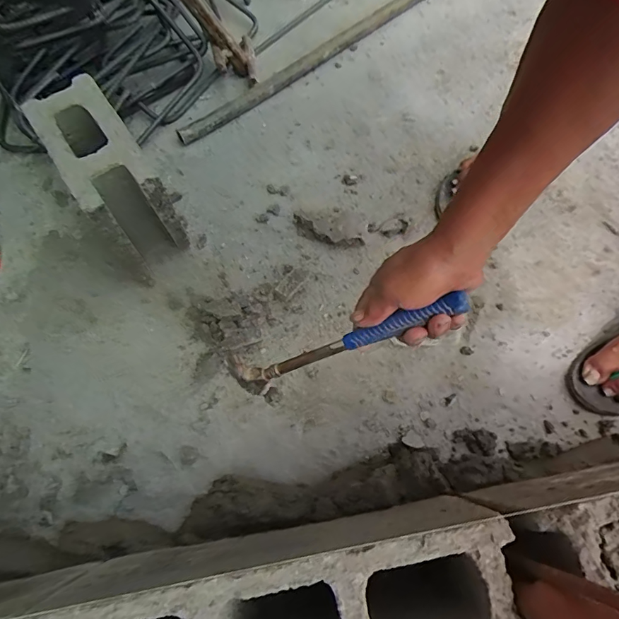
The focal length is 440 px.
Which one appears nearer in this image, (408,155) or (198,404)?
(198,404)

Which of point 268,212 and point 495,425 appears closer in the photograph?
point 495,425

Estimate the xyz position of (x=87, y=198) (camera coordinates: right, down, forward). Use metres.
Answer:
(-0.256, -0.128, 0.511)

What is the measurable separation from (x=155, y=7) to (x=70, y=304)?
534 mm

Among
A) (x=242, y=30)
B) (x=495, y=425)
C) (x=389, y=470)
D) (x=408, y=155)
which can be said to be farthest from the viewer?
(x=242, y=30)

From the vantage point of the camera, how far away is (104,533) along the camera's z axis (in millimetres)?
527

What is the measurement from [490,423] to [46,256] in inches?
28.57

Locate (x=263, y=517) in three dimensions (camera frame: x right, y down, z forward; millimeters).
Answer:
(-53, 237, 504)

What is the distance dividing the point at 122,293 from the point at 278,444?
33.4 cm

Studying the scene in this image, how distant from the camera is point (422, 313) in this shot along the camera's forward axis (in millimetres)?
417

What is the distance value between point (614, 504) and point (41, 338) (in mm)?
726

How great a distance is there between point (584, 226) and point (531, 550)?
0.574 m

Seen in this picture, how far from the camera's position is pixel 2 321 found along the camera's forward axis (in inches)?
26.53

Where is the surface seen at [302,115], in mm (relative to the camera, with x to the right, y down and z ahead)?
(-12, -356, 812)

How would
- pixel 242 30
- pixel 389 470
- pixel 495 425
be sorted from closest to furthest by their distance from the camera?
pixel 389 470 → pixel 495 425 → pixel 242 30

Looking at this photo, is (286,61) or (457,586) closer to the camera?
(457,586)

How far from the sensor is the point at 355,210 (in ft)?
2.444

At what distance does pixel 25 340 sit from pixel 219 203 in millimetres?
366

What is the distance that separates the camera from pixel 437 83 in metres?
0.850

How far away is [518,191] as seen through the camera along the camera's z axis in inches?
13.75

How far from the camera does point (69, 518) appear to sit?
576 mm

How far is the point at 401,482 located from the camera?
0.530 m

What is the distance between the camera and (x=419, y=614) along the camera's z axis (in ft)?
1.251
